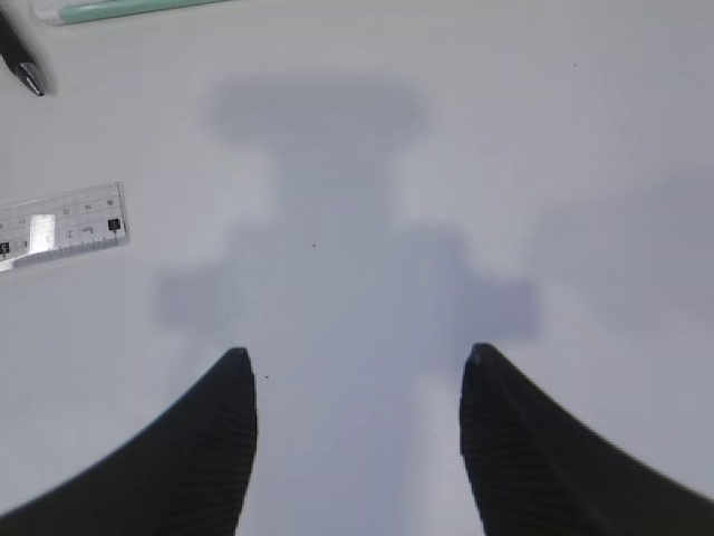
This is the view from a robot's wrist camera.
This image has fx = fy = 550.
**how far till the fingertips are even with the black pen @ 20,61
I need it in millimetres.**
178

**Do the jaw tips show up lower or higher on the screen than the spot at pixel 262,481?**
Higher

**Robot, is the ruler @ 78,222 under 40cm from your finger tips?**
Yes

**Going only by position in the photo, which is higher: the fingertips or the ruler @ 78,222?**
The ruler @ 78,222

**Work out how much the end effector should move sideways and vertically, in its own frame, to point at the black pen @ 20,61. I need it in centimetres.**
15.4 to the left, 4.5 up

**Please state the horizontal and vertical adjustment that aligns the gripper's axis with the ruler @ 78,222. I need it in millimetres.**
124 to the left, 22 down

